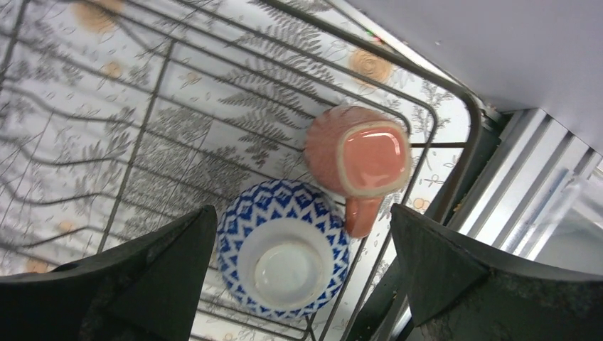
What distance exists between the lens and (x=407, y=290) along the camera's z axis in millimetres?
126

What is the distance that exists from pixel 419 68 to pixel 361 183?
17.0cm

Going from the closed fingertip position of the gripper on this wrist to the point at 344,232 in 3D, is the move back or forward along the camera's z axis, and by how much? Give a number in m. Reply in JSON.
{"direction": "forward", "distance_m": 0.086}

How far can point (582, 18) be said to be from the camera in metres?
0.189

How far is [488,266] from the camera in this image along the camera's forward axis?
0.244 feet

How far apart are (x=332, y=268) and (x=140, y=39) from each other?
247mm

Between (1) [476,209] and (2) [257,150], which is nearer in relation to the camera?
(2) [257,150]

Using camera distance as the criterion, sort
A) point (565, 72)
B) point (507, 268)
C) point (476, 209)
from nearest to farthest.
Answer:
point (507, 268), point (565, 72), point (476, 209)

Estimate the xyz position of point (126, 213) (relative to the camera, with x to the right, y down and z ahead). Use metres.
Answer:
(-0.161, 0.035, 0.275)

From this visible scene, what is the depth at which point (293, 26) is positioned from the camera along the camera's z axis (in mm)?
271

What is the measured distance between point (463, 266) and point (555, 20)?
21.2 cm

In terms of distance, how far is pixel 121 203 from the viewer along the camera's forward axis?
0.273m

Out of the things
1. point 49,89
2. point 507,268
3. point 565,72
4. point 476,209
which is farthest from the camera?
point 476,209

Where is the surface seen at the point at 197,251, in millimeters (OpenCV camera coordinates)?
(-43, 31, 123)

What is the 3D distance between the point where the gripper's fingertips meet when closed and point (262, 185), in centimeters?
10.1

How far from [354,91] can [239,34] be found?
11.4 centimetres

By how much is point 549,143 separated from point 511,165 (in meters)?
0.044

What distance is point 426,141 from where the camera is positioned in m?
0.293

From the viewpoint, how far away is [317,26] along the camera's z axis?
0.273 meters

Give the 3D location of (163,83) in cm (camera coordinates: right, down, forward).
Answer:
(-12.2, -7.9, 26.6)

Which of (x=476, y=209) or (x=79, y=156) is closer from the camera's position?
(x=79, y=156)

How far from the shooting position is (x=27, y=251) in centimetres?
27.0

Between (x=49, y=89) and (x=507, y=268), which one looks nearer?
(x=507, y=268)

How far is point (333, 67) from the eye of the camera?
0.912 ft

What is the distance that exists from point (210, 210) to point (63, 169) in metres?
0.209

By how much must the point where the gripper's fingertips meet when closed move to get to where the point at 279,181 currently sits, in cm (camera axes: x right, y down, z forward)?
(-2.0, -1.2, 9.8)

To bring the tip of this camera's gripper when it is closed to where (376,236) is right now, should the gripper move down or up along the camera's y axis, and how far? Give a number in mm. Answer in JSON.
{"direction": "down", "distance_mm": 42}
